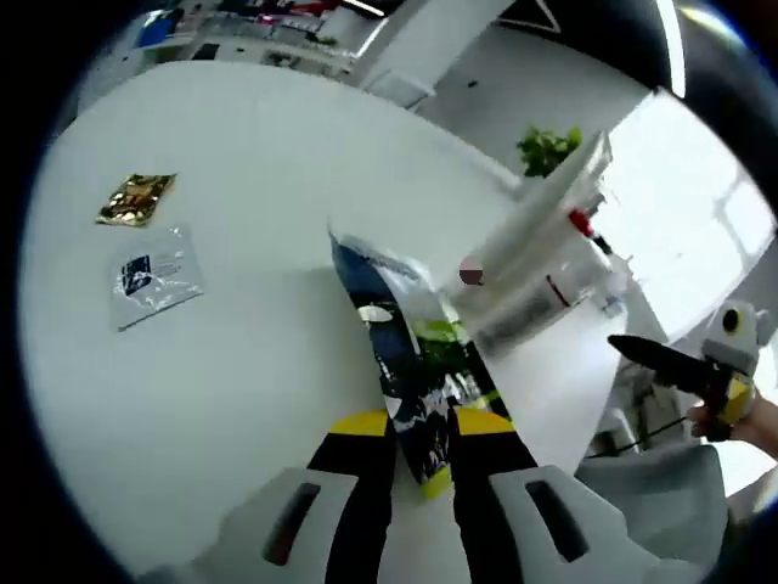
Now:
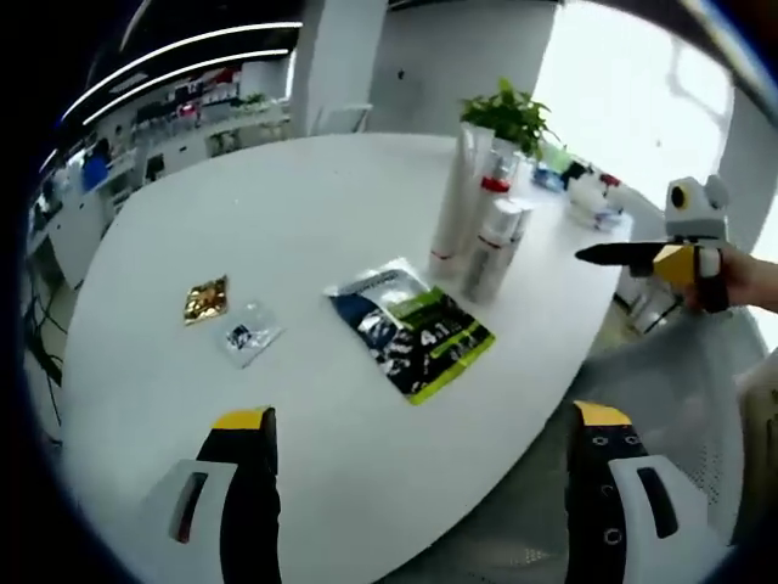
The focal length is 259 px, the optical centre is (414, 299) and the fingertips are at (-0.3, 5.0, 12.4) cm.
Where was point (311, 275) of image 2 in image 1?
[281, 229]
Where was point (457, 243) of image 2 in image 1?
[498, 274]
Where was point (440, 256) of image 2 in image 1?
[476, 279]
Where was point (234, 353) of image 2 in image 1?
[117, 300]
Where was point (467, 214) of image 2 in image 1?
[528, 247]
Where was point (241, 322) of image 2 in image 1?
[150, 252]
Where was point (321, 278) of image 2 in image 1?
[295, 234]
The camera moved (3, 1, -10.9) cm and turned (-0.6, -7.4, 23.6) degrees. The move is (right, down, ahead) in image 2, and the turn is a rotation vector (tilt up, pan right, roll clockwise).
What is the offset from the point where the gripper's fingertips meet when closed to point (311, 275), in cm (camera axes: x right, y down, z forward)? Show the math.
Same point in image 1: (281, 229)
Lens distortion: too large to triangulate
Estimated depth ≈ 29.2 cm
Right of the camera ≈ -12.3 cm
Down from the camera ≈ -2.9 cm
From the fingertips = (right, down, depth) − fingertips = (-12.3, -2.9, 29.2) − (-0.3, 5.0, 12.4) = (-12.0, -7.9, 16.8) cm
Between the fingers? no
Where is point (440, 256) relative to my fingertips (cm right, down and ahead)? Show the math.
Same point in image 1: (476, 279)
Lens distortion: small
Without the rotation = (476, 279) rotated by (0.6, 7.4, -23.6) degrees = (497, 245)
Disparity in x = 497 − 440 = 57 px
Pixels from centre = 497 − 414 = 83 px
Depth = (focal length × move right − pixels from centre × move ahead) / disparity = (259 × 3 − 83 × (-10.9)) / 57 = (777 − (-904.7)) / 57 = 1681.7 / 57 = 29.5 cm
Right of the camera = (x − centre x) × depth / focal length = (440 − 414) × 29.5 / 259 = 3.0 cm
Down from the camera = (y − centre y) × depth / focal length = (256 − 299) × 29.5 / 259 = -4.9 cm
From the fingertips = (right, down, depth) − fingertips = (3.0, -4.9, 29.5) − (-0.3, 5.0, 12.4) = (3.3, -9.9, 17.1) cm
Between the fingers? no
